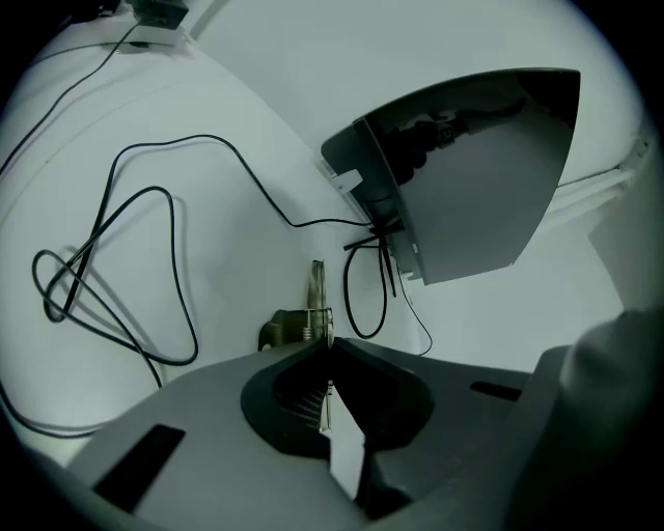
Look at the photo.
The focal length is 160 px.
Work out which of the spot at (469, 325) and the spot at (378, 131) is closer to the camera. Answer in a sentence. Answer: Of the two, the spot at (469, 325) and the spot at (378, 131), the one nearest the camera is the spot at (378, 131).
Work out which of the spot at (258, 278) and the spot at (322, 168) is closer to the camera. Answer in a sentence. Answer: Of the two, the spot at (258, 278) and the spot at (322, 168), the one nearest the camera is the spot at (258, 278).
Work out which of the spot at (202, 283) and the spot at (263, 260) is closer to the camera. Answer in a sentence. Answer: Of the two, the spot at (202, 283) and the spot at (263, 260), the one nearest the camera is the spot at (202, 283).
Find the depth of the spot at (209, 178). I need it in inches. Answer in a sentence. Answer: Seen from the camera, the spot at (209, 178) lies at a depth of 3.9 in.
